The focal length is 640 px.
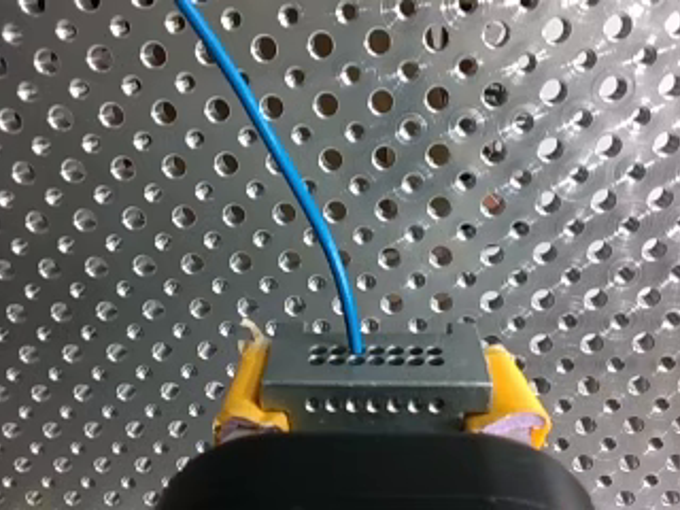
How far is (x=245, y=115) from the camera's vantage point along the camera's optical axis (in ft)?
0.781

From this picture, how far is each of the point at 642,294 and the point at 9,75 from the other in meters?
0.254

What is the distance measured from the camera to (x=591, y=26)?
0.702ft

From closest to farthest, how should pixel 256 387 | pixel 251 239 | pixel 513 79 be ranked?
pixel 256 387
pixel 513 79
pixel 251 239

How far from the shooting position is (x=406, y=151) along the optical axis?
23.6 cm

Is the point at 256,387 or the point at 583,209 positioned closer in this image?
the point at 256,387

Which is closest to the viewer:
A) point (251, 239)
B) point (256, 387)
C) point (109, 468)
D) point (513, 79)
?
point (256, 387)

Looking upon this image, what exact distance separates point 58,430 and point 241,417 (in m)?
0.215

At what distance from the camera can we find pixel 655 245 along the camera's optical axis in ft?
0.794

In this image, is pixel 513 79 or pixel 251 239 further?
pixel 251 239

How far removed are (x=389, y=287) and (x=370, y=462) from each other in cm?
16.9

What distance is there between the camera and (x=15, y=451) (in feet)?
1.011

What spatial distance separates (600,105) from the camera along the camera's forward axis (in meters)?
0.223

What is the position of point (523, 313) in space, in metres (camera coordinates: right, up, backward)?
(0.074, -0.024, -0.254)

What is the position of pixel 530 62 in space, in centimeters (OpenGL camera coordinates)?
(6.7, 6.7, -22.4)

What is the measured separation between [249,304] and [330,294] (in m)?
0.036

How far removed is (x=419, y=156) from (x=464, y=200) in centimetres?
2.4

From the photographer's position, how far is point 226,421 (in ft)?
0.417

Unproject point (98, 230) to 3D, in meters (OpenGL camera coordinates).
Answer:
(-0.096, 0.010, -0.261)

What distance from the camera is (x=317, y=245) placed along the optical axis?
0.831 feet

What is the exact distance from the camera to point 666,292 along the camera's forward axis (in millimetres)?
244

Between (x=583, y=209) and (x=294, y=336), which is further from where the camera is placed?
(x=583, y=209)

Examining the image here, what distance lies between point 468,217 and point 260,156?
0.269 feet
